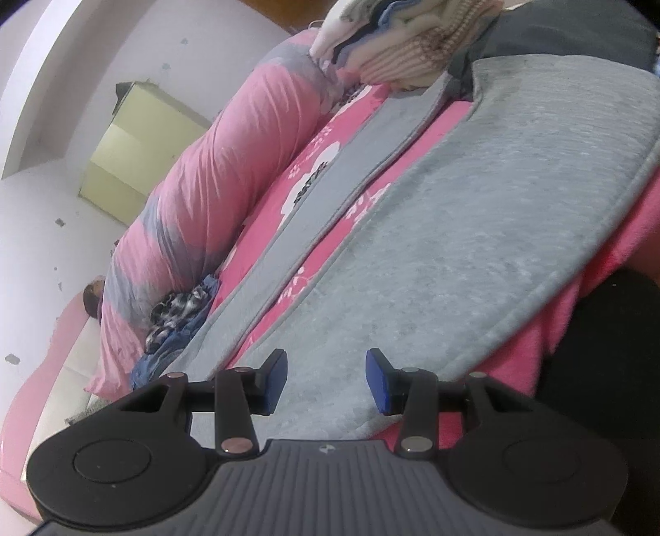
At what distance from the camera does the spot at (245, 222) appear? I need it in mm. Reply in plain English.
The distance from the camera to the spot at (245, 222) is 919 mm.
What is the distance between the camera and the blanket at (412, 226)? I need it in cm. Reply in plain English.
Relative to the camera, the blanket at (412, 226) sits at a depth of 27 cm.
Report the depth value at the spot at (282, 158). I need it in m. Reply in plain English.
Measured from the camera, the spot at (282, 158) is 0.84 m away.
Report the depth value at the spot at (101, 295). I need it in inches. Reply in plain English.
Seen from the camera, the spot at (101, 295) lies at a depth of 50 in.
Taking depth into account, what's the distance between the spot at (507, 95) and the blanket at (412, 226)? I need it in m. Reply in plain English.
Measured in 3D, the distance from the spot at (507, 95) to the blanket at (412, 226) is 0.18 m.
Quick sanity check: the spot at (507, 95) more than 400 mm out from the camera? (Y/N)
N
